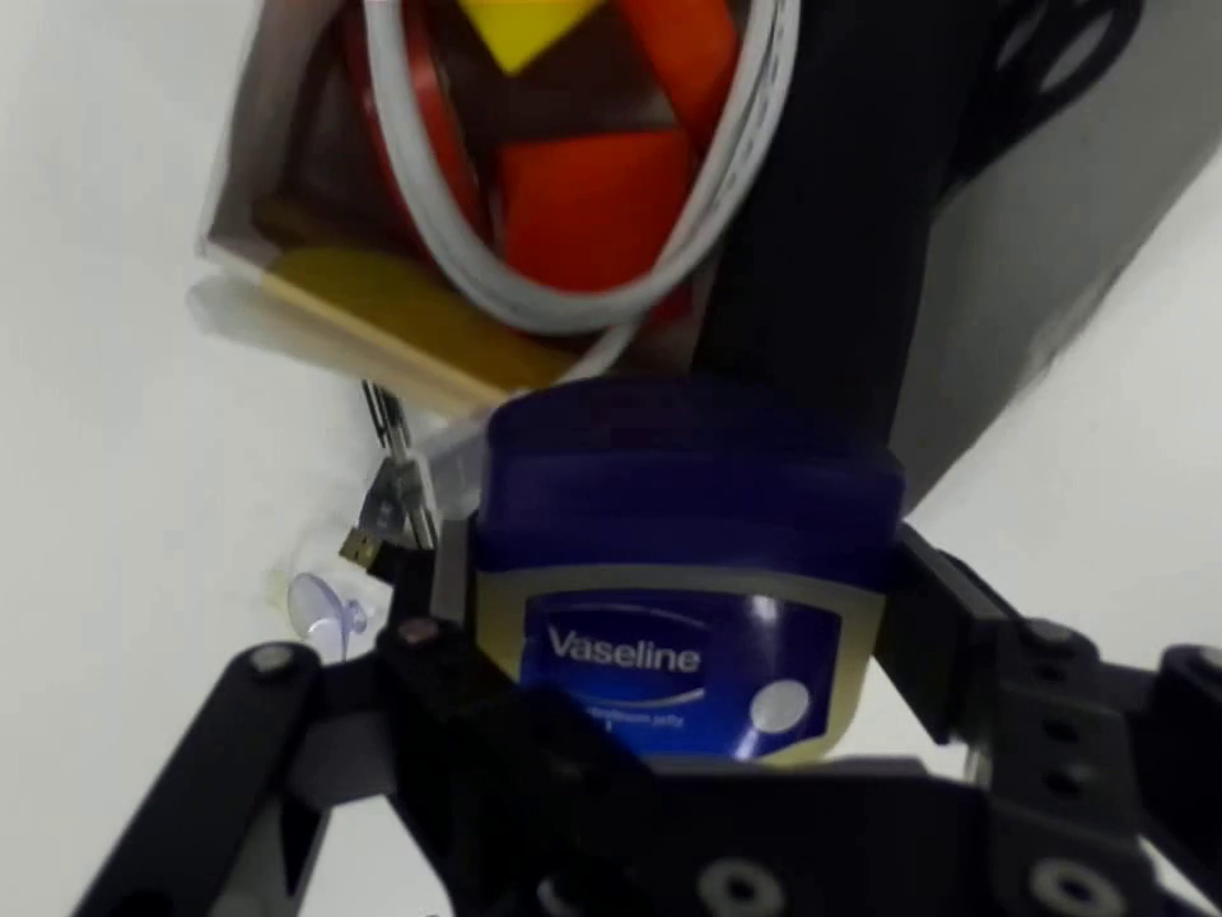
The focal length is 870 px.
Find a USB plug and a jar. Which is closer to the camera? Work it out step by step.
USB plug: at (359, 549), depth ≈ 32.1 cm
Jar: at (694, 562), depth ≈ 14.1 cm
Comparison: 14.1 < 32.1
Closer: jar
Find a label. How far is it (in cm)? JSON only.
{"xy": [675, 669], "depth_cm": 14.4}
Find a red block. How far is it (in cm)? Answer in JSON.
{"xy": [602, 205], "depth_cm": 22.8}
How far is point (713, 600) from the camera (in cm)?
14.2
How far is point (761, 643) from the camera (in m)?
0.143
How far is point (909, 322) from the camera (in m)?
0.203
